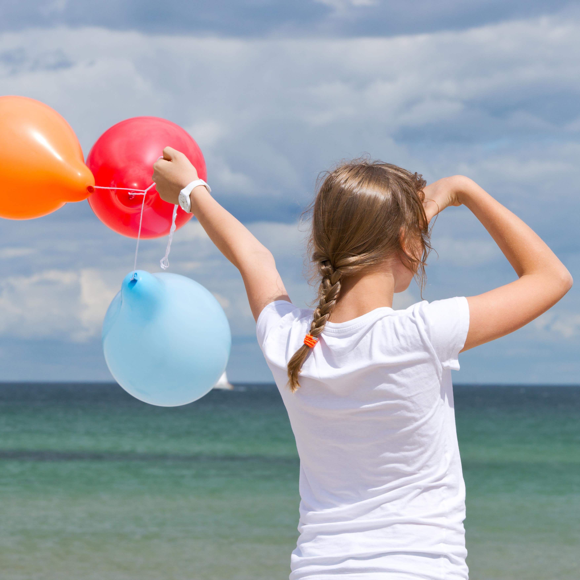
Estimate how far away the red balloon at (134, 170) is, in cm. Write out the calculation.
Opposite edges: (146, 116), (146, 239)
Physical size ≈ 21.6 cm
Size in pixels = 239 - 116 = 123 px
Focal length ≈ 1900 px
Distance from the camera = focal length × physical size / size in pixels = 1900 × 21.6 / 123 = 333.7 cm
